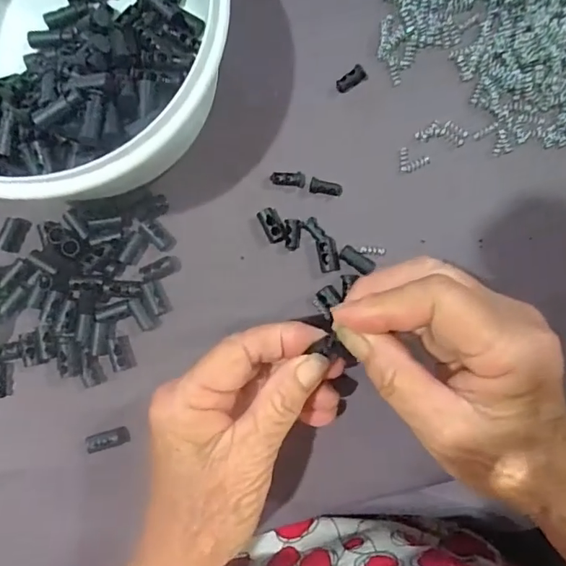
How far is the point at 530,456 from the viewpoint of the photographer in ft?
0.618

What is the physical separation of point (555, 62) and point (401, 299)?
0.180m

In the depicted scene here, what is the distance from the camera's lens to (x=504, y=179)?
27.7 centimetres

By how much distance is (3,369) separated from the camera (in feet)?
0.879

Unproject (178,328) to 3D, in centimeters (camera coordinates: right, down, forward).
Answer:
(-5.8, 2.5, 27.5)

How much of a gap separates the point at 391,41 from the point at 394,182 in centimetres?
7.8

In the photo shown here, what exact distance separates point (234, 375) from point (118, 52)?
166mm

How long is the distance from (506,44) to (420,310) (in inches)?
7.04

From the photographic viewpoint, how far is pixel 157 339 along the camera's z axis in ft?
0.896

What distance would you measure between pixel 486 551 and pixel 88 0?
1.348 feet

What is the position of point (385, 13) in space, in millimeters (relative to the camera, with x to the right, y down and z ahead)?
(57, -149, 275)

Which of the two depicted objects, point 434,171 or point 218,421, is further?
point 434,171

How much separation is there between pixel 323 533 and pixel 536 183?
246 millimetres

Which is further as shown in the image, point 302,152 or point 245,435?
point 302,152

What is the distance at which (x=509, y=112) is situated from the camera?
0.275 metres

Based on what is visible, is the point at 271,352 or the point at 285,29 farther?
the point at 285,29

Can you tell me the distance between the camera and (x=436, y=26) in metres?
0.276

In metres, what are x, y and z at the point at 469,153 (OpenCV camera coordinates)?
(0.104, -0.072, 0.277)

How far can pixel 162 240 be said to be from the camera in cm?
26.7

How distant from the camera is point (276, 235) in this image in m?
0.269

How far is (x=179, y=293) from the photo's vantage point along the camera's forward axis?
0.275 metres
